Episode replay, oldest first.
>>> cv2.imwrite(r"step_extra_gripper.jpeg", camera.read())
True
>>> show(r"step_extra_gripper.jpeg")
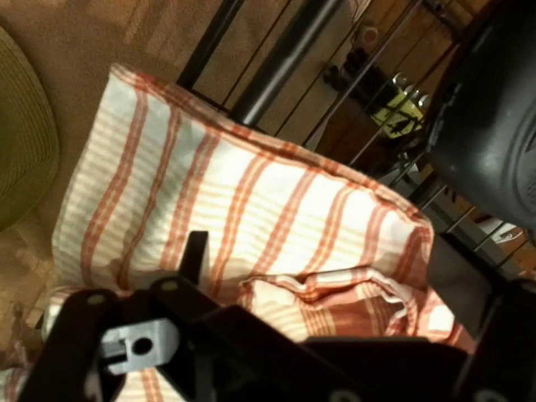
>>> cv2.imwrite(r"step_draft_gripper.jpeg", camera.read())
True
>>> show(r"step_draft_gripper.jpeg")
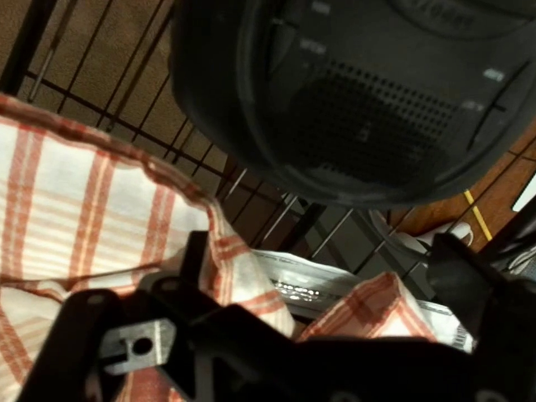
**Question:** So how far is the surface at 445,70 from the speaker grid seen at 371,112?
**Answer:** ~2.5 centimeters

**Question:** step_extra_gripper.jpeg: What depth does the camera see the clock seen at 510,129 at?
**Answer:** ~17.6 centimeters

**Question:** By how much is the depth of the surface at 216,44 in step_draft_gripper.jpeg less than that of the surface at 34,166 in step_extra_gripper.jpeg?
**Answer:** 37.0 centimeters

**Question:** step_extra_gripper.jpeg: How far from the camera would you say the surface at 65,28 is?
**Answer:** ~43.0 centimeters

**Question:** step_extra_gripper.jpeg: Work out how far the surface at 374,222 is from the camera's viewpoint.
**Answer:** ~23.8 centimeters

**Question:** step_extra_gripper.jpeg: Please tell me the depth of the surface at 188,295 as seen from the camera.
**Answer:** ~11.0 centimeters

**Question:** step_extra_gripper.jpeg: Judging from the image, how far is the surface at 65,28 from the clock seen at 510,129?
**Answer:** ~43.7 centimeters

